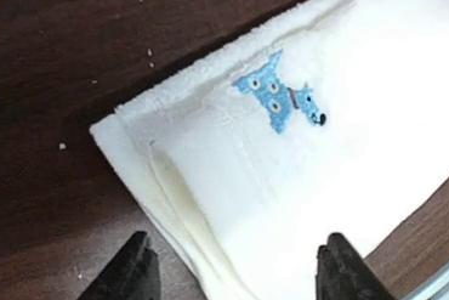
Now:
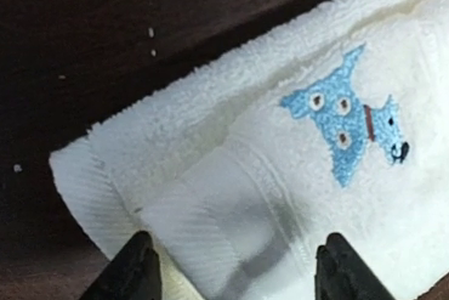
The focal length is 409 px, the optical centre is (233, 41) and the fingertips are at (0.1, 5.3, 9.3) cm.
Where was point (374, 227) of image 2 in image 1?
[307, 163]
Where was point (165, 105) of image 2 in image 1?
[162, 90]
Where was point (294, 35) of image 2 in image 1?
[237, 47]
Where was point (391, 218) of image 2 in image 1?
[319, 159]
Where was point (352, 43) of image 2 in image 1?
[274, 48]
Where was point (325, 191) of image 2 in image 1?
[267, 134]
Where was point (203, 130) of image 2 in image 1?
[186, 103]
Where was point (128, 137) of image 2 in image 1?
[140, 110]
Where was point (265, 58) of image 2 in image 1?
[220, 61]
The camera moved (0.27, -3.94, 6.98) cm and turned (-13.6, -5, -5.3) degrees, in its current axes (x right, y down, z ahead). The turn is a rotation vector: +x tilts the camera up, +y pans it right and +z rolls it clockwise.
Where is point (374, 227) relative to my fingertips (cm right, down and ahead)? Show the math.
In image 1: (307, 163)
Lens distortion: too large to triangulate
Depth by eye: about 11.5 cm
Right of the camera: about 4.4 cm
Down from the camera: about 5.9 cm
Offset = (right, down, depth) - fingertips = (4.4, 5.9, 11.5) - (0.1, 5.3, 9.3) = (4.3, 0.6, 2.2) cm
If I closed now, would that point be between the fingertips? no
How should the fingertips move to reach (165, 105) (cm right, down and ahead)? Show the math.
In image 1: (162, 90)
Lens distortion: small
Without the rotation = (162, 90) rotated by (13.6, 5, 5.3) degrees = (199, -13)
Shift in y = -13 - 105 = -118 px
Pixels from centre = -13 - 41 = -54 px
Depth = (focal length * move down - pixels from centre * move ahead) / shift = (409 * (-3.94) - (-54) * 6.98) / (-118) = (-1611.46 - (-376.92)) / (-118) = -1234.54 / (-118) = 10.5 cm
Right of the camera = (x - centre x) * depth / focal length = (165 - 233) * 10.5 / 409 = -1.7 cm
Down from the camera = (y - centre y) * depth / focal length = (105 - 41) * 10.5 / 409 = 1.6 cm
Offset = (right, down, depth) - fingertips = (-1.7, 1.6, 10.5) - (0.1, 5.3, 9.3) = (-1.8, -3.7, 1.2) cm
If I closed now, would that point be between the fingertips? no
